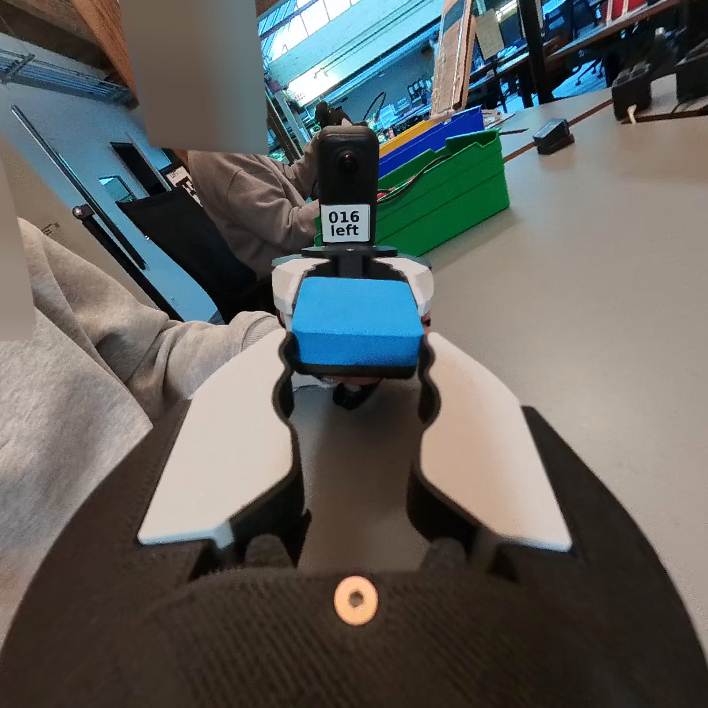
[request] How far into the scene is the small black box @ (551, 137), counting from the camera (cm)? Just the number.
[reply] 60.3
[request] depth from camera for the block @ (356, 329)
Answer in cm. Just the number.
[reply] 13.0
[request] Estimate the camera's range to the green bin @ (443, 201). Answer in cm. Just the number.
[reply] 48.9
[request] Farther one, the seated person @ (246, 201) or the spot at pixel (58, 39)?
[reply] spot at pixel (58, 39)
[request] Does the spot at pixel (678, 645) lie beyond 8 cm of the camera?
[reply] No
